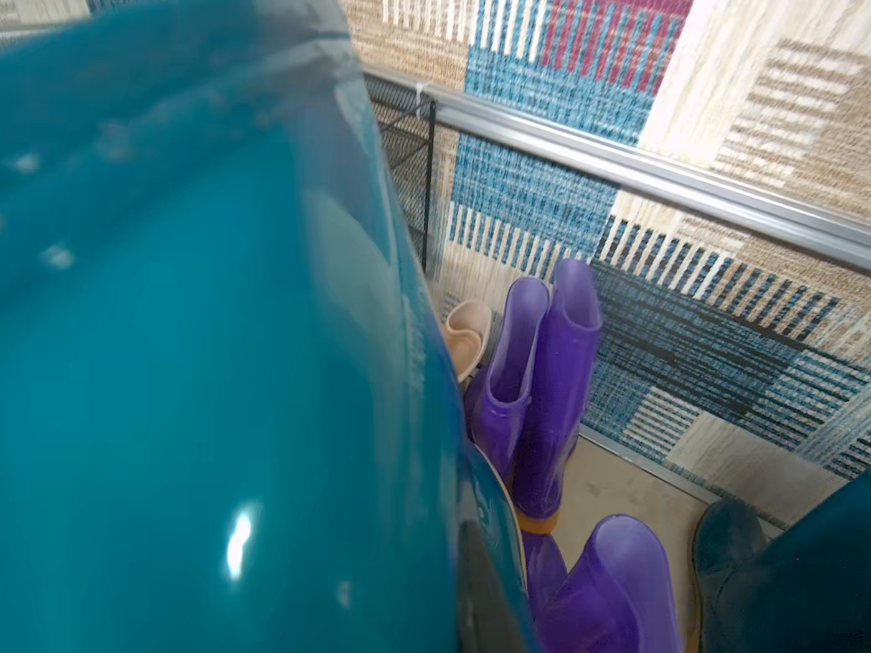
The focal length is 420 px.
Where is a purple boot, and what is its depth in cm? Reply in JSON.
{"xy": [566, 355], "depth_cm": 37.6}
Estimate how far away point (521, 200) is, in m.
0.567
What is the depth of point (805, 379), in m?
0.503
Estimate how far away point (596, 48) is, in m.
0.430
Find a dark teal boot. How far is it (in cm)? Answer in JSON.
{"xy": [840, 606], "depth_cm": 32.2}
